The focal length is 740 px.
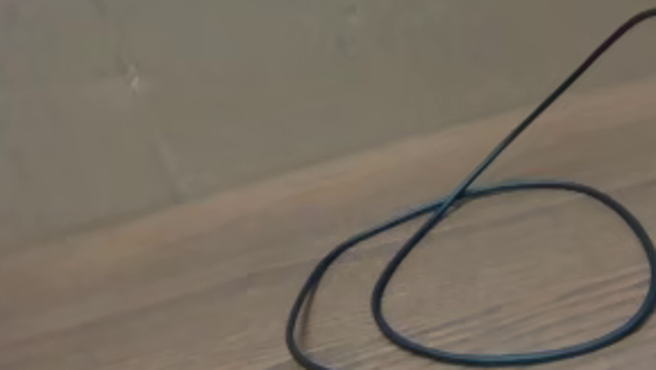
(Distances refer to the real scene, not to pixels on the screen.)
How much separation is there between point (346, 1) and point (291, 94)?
0.09 m

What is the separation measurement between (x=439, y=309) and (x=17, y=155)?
41.2cm

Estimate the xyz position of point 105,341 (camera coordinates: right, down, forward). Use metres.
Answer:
(-0.148, 0.104, 0.496)

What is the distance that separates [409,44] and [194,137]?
200mm

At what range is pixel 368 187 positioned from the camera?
1.881 feet

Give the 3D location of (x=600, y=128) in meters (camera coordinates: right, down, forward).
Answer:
(0.206, -0.043, 0.548)

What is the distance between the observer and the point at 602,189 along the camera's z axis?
1.562 ft

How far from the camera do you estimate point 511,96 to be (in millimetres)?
621

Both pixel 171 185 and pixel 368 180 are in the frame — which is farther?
pixel 171 185

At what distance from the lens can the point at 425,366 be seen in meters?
0.38

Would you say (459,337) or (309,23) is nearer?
(459,337)

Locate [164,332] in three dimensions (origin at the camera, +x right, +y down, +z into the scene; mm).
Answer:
(-105, 95, 482)

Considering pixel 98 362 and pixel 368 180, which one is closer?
pixel 98 362

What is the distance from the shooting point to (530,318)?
0.39 meters

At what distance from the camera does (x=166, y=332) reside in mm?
481

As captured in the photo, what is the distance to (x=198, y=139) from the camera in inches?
25.07

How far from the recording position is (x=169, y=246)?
59.0 centimetres

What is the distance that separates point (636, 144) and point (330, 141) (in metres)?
0.25

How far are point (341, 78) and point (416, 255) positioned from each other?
0.654ft

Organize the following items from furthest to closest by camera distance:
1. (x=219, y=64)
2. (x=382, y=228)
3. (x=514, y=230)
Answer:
(x=219, y=64) → (x=382, y=228) → (x=514, y=230)

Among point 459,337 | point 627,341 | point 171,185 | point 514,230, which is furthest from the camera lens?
point 171,185

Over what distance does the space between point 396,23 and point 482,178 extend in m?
0.15

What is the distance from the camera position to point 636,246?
1.356ft
